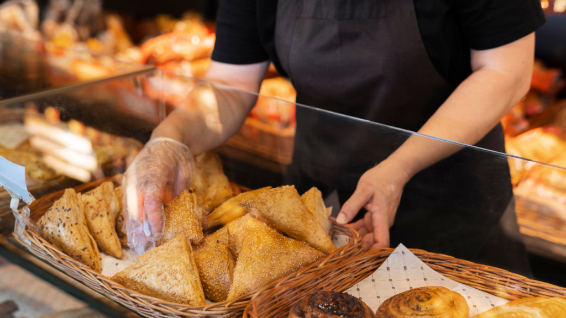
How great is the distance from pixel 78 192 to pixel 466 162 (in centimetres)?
89

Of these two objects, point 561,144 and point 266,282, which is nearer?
point 266,282

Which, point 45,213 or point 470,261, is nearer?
point 470,261

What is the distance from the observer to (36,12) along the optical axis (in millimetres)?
2996

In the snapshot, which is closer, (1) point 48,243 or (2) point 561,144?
(1) point 48,243

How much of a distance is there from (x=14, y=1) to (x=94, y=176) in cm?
266

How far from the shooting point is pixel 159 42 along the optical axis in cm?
294

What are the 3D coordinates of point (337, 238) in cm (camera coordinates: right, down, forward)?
(12, 17, 84)

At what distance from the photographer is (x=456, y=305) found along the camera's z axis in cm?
65

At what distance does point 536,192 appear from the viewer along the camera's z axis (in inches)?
29.8

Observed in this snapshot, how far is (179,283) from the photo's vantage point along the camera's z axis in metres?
0.71

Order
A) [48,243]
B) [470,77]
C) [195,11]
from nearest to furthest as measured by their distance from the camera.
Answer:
[48,243] < [470,77] < [195,11]

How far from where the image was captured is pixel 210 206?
92 cm

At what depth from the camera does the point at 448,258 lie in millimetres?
782

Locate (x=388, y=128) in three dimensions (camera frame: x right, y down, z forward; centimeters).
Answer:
(23, -7, 87)

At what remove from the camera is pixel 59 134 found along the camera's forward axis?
3.44 ft

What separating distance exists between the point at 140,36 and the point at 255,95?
2729mm

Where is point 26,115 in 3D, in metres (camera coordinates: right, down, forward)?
(-0.73, -0.12, 1.12)

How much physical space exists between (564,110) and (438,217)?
1.72m

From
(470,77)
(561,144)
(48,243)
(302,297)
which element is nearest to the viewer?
(302,297)

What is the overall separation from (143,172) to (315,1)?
71cm

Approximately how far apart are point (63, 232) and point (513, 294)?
909mm

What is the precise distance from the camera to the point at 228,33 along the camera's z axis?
4.61 feet
